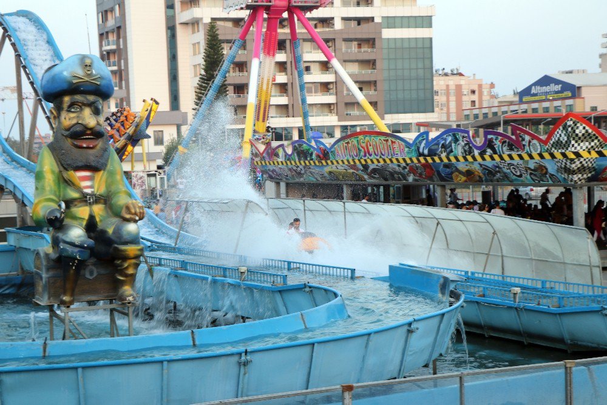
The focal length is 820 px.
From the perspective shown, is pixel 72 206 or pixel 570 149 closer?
pixel 72 206

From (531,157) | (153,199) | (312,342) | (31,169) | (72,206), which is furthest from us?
(153,199)

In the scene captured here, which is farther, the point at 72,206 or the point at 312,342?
the point at 72,206

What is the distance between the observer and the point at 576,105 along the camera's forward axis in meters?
33.2

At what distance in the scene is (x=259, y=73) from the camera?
4769 centimetres

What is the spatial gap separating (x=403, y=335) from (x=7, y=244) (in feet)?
62.9

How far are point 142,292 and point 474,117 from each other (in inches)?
1233

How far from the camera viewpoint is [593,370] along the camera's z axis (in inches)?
354

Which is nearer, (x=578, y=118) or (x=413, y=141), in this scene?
(x=578, y=118)

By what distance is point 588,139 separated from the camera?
21.2m

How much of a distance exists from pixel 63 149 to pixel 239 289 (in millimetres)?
5585

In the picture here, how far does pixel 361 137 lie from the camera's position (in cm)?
3209

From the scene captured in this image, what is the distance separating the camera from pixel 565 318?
56.7ft

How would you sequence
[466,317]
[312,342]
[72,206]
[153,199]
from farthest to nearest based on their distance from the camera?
1. [153,199]
2. [466,317]
3. [72,206]
4. [312,342]

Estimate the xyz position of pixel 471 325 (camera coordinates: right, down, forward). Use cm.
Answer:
(395, 288, 1936)

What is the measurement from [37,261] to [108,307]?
1.36 meters

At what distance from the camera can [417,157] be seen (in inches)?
1119

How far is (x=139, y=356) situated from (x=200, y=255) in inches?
456

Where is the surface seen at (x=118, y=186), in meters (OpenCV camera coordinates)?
(-3.04, -0.26, 13.46)

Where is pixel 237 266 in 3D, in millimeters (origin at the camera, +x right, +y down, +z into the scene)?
(-1614, 1555, 19953)

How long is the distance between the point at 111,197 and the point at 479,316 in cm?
958

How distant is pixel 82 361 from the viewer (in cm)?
1123

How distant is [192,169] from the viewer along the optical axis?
179ft
